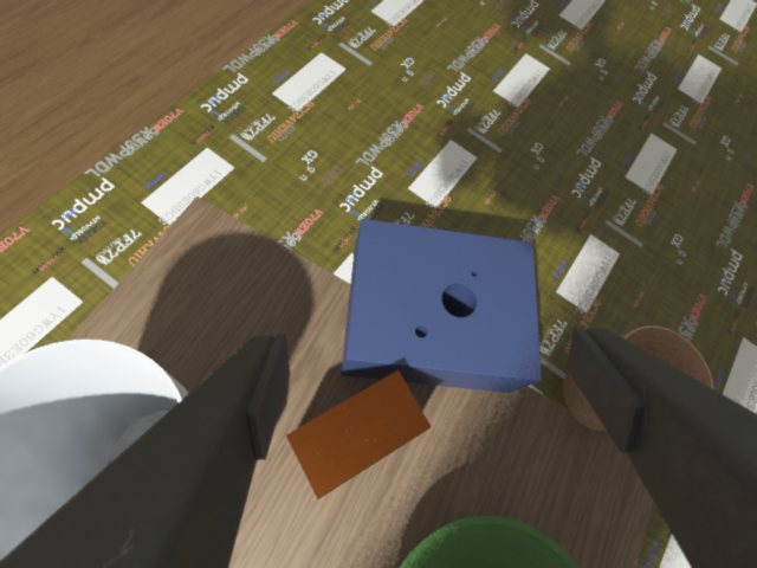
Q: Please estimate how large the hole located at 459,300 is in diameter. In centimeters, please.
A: 2.5
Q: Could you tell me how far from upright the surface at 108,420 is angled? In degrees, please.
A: 8
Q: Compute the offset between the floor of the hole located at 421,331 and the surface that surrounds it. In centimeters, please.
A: 1.4
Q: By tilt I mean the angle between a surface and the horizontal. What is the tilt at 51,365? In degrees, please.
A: 89
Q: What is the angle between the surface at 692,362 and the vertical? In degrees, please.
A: 1
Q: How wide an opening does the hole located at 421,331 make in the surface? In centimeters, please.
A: 0.8
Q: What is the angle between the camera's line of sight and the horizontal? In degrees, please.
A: 66
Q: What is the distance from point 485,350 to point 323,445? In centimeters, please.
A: 12.0
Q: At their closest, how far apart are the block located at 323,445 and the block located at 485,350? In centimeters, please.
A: 0.7
